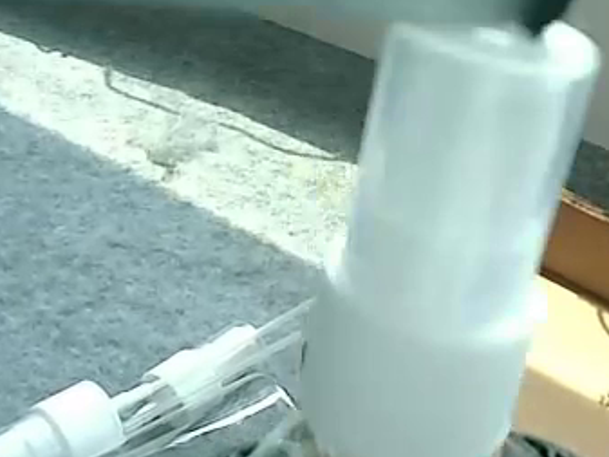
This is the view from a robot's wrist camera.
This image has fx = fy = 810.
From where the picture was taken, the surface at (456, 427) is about 0.09 metres away.
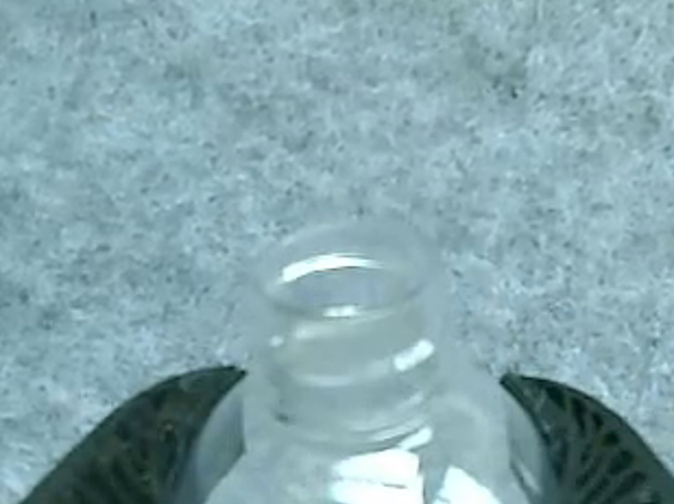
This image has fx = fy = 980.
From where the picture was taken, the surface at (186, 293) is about 0.18 metres away.
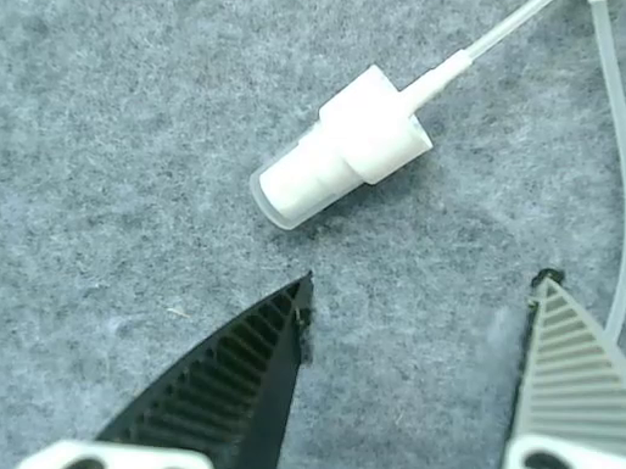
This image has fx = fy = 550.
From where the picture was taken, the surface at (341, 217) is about 0.14 metres away.
